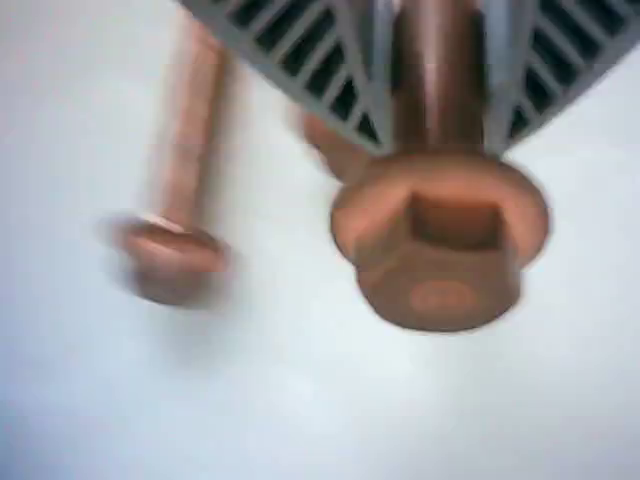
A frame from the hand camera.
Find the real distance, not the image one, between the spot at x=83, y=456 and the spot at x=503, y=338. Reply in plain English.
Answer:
The direct distance between the spot at x=83, y=456 and the spot at x=503, y=338 works out to 19.0cm.
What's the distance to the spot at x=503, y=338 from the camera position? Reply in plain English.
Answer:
Along the camera's viewing axis, the spot at x=503, y=338 is 20.8cm out.
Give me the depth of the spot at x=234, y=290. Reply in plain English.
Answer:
Relative to the camera, the spot at x=234, y=290 sits at a depth of 17.8cm.
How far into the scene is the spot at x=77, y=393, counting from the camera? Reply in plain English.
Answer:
The scene depth at the spot at x=77, y=393 is 18.3cm.
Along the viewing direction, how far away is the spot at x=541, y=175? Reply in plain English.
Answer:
The camera's distance to the spot at x=541, y=175 comes out to 18.2cm.
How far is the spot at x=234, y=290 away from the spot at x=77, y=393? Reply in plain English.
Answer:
The straight-line distance between the spot at x=234, y=290 and the spot at x=77, y=393 is 7.6cm.
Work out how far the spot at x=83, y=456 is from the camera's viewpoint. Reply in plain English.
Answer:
In camera coordinates, the spot at x=83, y=456 has a depth of 19.2cm.
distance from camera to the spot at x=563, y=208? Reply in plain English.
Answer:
Judging by eye, the spot at x=563, y=208 is 19.0cm from the camera.
